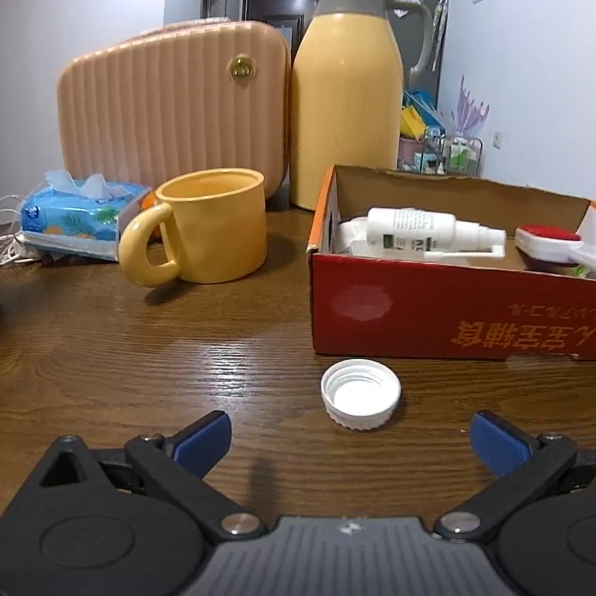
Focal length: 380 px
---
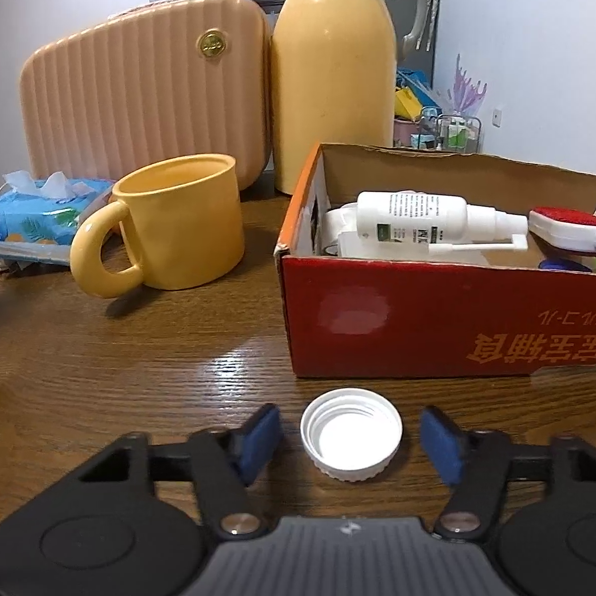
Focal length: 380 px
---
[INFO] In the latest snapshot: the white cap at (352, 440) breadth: 40 mm
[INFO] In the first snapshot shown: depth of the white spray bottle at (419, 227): 241 mm
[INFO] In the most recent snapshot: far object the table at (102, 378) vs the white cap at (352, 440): the table
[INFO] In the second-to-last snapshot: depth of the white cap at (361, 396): 191 mm
